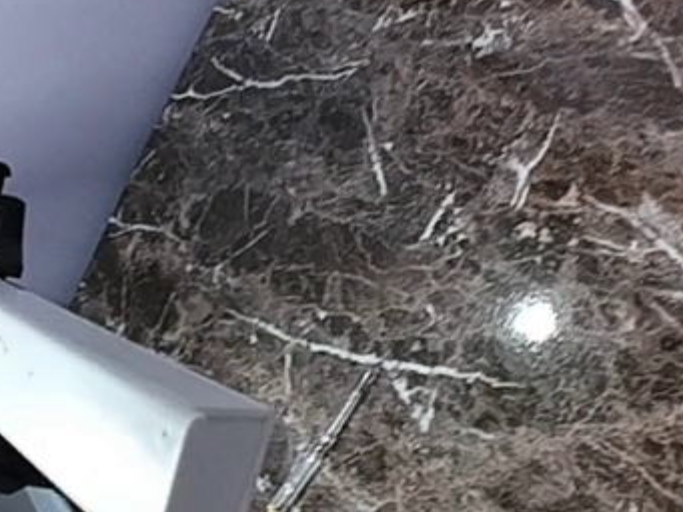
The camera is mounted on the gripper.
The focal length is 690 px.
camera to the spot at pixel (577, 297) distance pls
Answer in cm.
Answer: Roughly 39.6cm from the viewpoint.
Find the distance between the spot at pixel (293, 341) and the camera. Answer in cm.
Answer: I'd say 52.5cm.
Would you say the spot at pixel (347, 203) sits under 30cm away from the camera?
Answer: No
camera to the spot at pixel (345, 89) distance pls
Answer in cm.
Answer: The camera is 58.0cm from the spot at pixel (345, 89).
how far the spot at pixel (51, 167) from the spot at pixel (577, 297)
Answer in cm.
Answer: 59.2cm
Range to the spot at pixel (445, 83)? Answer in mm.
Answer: 512mm, roughly.
